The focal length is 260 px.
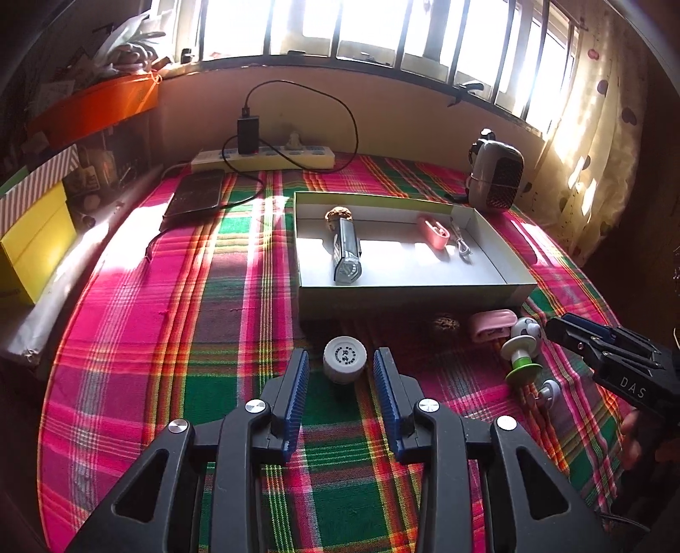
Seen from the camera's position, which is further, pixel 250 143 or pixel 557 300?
pixel 250 143

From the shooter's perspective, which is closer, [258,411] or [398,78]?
[258,411]

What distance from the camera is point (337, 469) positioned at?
12.4cm

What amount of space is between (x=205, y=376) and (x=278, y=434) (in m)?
0.108

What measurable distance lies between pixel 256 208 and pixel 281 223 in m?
0.054

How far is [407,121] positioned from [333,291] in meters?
0.525

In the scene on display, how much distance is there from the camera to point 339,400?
0.156 metres

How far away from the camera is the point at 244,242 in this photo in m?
0.254

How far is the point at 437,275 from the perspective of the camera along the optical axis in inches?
10.06

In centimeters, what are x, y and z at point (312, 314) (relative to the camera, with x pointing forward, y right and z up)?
(18.9, -2.0, -1.8)

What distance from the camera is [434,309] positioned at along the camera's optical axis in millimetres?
211

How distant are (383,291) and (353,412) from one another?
0.085 metres

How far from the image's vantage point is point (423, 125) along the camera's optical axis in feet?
1.655

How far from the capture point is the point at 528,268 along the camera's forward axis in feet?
1.007

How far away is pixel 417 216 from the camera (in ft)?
1.026

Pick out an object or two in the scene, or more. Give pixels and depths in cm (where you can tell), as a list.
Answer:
- brown walnut (338, 213): 25.8 cm
- shallow white cardboard box (407, 293): 18.9 cm
- coiled white cable (460, 242)
- pink clip (433, 232): 28.6 cm
- dark cylindrical torch (347, 251): 21.6 cm
- pink case (491, 324): 18.8 cm

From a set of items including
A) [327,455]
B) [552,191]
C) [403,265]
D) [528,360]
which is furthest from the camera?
[552,191]

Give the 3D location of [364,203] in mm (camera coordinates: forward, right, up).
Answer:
(291, 28, 98)
